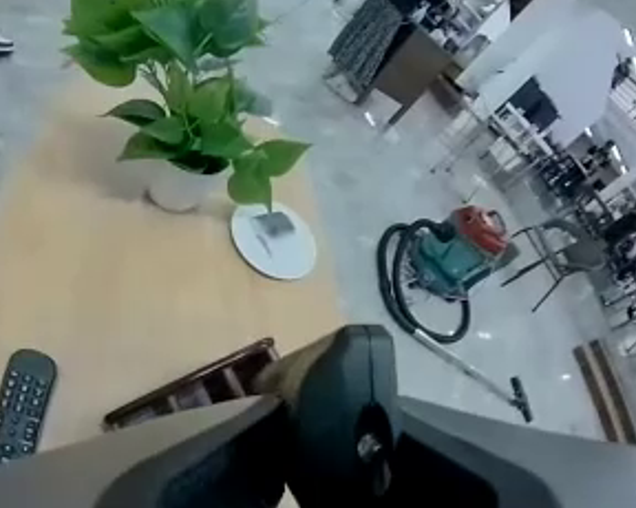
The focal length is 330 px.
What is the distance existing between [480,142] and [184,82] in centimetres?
464.2

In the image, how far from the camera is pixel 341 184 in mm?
1700

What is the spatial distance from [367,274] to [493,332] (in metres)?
0.983

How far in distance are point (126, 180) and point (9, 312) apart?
0.237 meters

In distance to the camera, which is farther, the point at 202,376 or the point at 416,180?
the point at 416,180

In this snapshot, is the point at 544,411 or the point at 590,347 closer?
the point at 544,411

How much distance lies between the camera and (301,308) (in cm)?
49.6

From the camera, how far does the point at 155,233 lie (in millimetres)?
417

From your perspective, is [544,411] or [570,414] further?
[570,414]

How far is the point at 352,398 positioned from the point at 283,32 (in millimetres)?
3192

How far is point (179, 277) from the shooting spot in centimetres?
40.7

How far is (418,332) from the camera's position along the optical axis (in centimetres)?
135.4

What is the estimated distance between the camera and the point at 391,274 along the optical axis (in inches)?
54.58

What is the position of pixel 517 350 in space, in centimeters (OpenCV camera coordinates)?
(125.6, 61.7, 190.5)

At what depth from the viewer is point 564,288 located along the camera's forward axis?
310.3 cm

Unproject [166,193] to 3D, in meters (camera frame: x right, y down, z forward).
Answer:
(-0.199, -0.079, 0.412)

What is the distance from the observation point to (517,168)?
3813mm

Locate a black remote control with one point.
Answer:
(18, 409)
